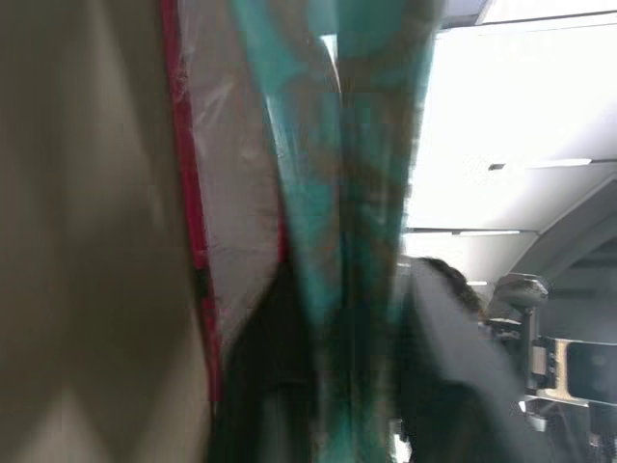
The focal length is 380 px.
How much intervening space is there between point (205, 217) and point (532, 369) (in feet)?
0.905

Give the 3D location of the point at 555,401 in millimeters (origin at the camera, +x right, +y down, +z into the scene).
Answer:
(182, 125, 278)

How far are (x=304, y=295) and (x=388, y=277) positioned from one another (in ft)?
0.051

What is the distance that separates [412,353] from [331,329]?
16 mm

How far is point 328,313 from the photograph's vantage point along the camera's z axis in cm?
7.2

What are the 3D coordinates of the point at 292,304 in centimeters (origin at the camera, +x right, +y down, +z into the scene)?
(-0.3, 1.3, 6.7)

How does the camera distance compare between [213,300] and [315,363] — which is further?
[213,300]

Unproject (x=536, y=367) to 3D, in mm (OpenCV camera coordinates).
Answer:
(164, 97, 272)

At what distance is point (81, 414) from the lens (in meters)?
0.077

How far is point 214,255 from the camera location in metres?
0.099

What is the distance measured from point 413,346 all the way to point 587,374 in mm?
281

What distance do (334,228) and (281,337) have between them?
0.022 m

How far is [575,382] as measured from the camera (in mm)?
269

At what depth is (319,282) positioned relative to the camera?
0.236ft

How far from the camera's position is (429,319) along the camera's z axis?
0.065 meters

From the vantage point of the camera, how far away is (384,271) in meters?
0.068

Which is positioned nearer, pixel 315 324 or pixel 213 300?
pixel 315 324

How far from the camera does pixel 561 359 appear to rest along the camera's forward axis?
0.276 metres

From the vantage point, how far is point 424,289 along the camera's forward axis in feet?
0.224

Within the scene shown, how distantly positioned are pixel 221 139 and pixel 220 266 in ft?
0.108
